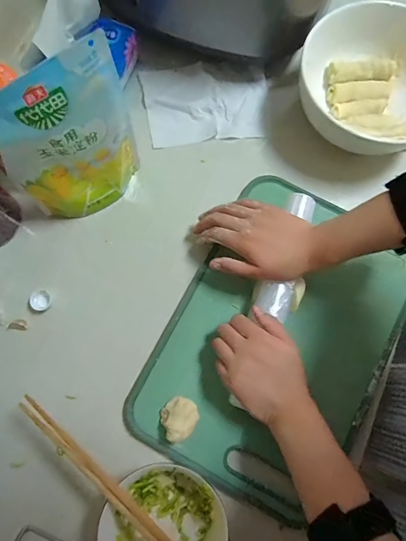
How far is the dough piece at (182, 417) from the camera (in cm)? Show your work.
Edges: (177, 396), (177, 443)
True size ≈ 5.3 cm
Apparent size = 443 - 396 = 47 px
Focal length ≈ 360 px
Depth = focal length * true size / apparent size = 360 * 5.3 / 47 = 40.6 cm
